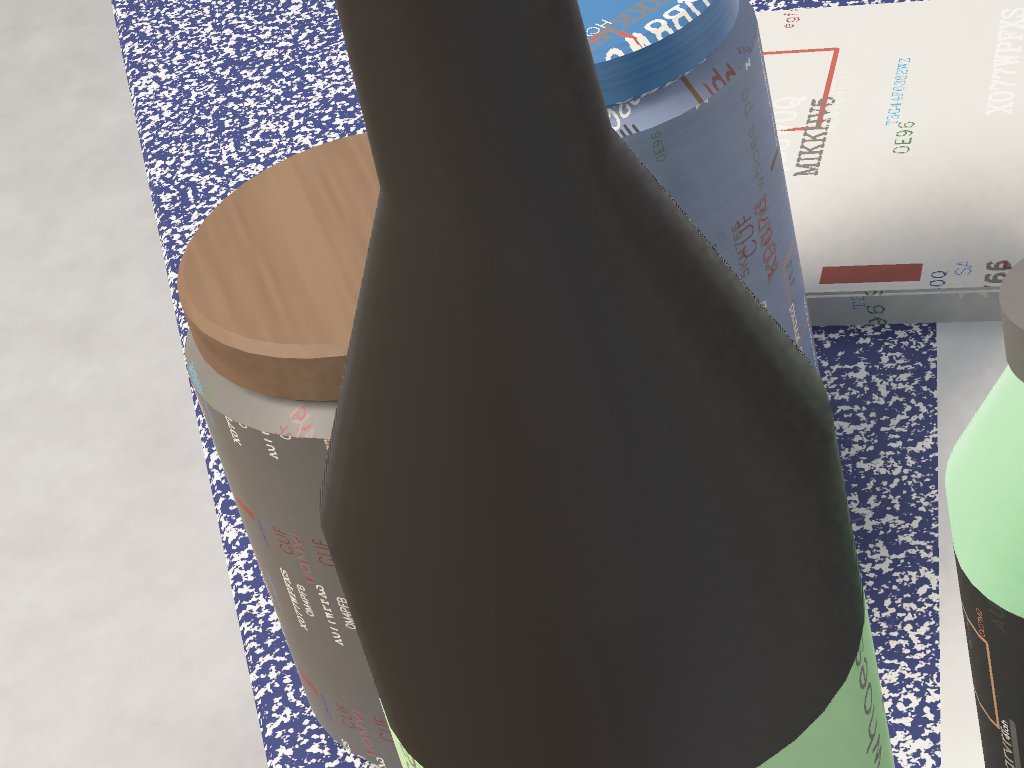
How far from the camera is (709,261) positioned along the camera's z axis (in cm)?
35.1

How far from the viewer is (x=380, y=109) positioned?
1.065 feet

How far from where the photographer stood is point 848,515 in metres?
0.376

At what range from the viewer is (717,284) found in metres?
0.349

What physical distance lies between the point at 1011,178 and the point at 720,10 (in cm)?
16.4

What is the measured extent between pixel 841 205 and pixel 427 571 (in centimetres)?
38.8

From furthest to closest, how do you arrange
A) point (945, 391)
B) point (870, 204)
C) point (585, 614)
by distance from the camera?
1. point (870, 204)
2. point (945, 391)
3. point (585, 614)

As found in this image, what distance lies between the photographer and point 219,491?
0.690 m

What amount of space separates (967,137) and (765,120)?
148mm

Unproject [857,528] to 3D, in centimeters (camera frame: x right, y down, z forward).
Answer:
(8.4, 3.5, 62.5)

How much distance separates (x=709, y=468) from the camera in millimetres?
342

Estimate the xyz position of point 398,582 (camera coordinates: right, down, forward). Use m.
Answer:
(-0.016, 0.027, 0.351)

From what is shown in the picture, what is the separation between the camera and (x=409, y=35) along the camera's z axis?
1.029ft

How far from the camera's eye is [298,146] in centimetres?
82.3

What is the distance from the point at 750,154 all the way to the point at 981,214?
5.05 inches

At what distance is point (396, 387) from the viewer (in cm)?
34.3

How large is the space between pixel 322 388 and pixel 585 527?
18.5 cm

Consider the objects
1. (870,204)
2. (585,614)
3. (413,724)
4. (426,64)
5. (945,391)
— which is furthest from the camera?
(870,204)

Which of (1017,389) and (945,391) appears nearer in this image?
(1017,389)

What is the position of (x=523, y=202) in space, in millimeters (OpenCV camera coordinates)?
(1, -23, 327)

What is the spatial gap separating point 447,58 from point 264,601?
353 mm

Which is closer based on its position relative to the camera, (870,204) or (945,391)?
(945,391)

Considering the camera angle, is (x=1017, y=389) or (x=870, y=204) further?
(x=870, y=204)
